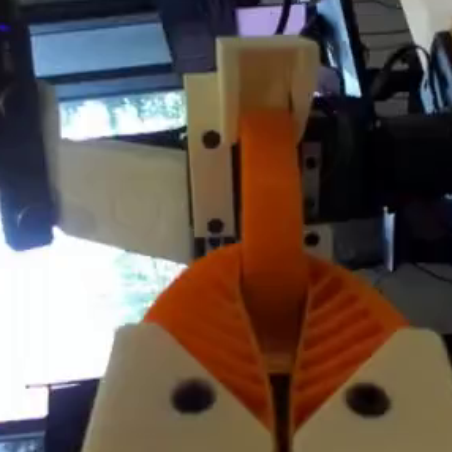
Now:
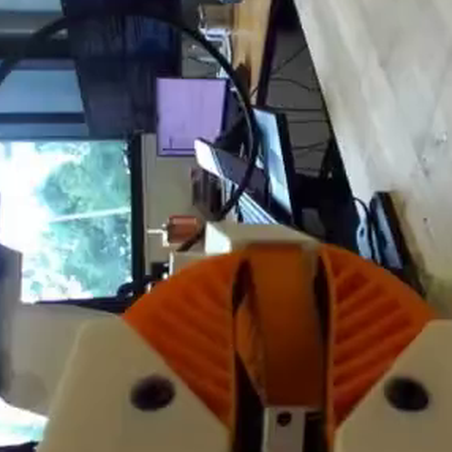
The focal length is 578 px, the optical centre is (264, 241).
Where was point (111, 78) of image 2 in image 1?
[193, 16]
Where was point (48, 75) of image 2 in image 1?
[139, 28]
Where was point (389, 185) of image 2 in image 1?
[449, 22]
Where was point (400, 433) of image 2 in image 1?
on the gripper
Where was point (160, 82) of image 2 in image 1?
[239, 13]
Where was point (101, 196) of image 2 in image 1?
hidden
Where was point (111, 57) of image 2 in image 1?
out of view
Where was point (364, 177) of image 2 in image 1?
[427, 27]
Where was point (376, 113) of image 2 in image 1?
out of view
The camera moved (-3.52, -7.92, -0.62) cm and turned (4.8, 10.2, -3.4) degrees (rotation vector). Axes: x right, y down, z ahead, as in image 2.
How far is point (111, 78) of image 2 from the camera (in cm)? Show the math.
Same point in image 1: (193, 16)
Lens distortion: small
Without the rotation = (193, 16) rotated by (-4.8, -10.2, 3.4) degrees = (101, 56)
Disparity in y = 56 − 78 = -22 px
Pixels from centre = 56 − 241 = -185 px
Depth = (focal length × move down − pixels from centre × move ahead) ÷ disparity = (578 × (-7.92) − (-185) × (-0.62)) ÷ (-22) = (-4577.76 − 114.7) ÷ (-22) = -4692.46 ÷ (-22) = 213.3 cm
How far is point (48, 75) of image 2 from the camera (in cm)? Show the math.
Same point in image 1: (139, 28)
Lens distortion: small
Without the rotation = (139, 28) rotated by (-4.8, -10.2, 3.4) degrees = (43, 61)
Disparity in y = 61 − 75 = -14 px
Pixels from centre = 61 − 241 = -180 px
Depth = (focal length × move down − pixels from centre × move ahead) ÷ disparity = (578 × (-7.92) − (-180) × (-0.62)) ÷ (-14) = (-4577.76 − 111.6) ÷ (-14) = -4689.36 ÷ (-14) = 335.0 cm
